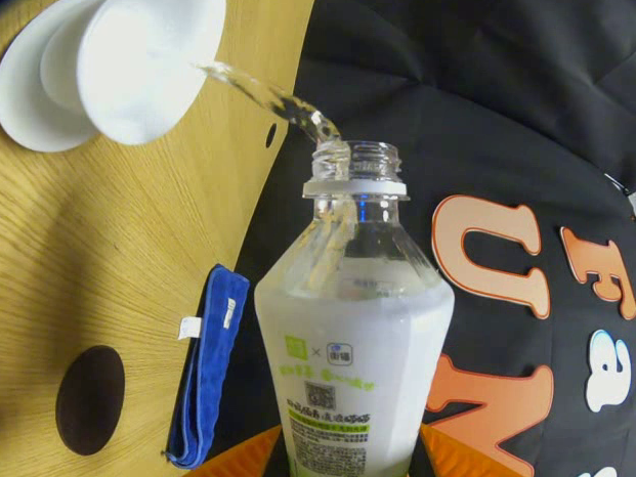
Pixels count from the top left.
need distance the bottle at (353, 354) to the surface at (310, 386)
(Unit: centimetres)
about 1.7 cm
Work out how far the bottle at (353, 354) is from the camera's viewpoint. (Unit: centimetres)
about 7.1 cm
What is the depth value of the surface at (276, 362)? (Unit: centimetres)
about 8.5 cm
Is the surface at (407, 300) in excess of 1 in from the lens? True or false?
true
